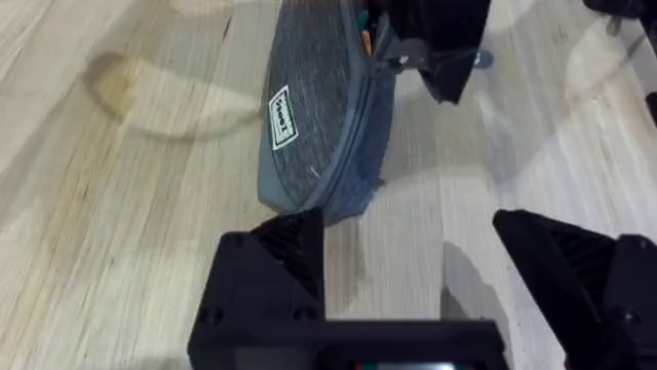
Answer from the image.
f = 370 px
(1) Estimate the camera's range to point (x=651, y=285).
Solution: 13.0 centimetres
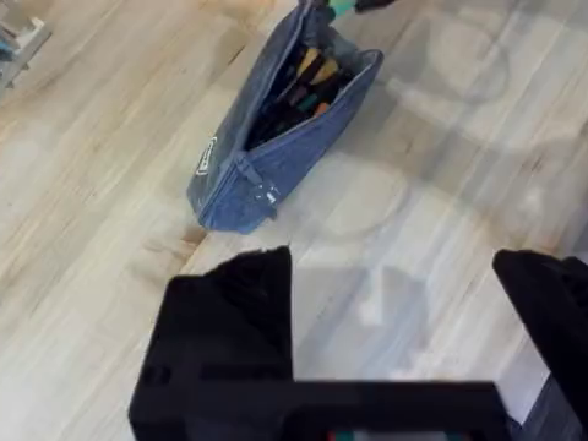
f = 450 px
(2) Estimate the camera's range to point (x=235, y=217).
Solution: 41.1 centimetres
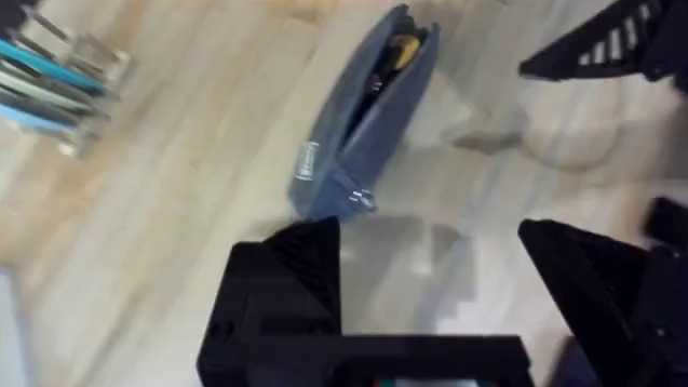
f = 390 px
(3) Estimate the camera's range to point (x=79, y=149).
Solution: 42.1 centimetres
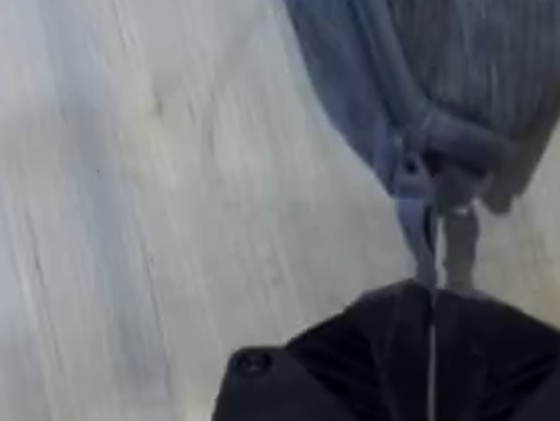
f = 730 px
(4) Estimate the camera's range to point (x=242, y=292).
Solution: 26.1 centimetres
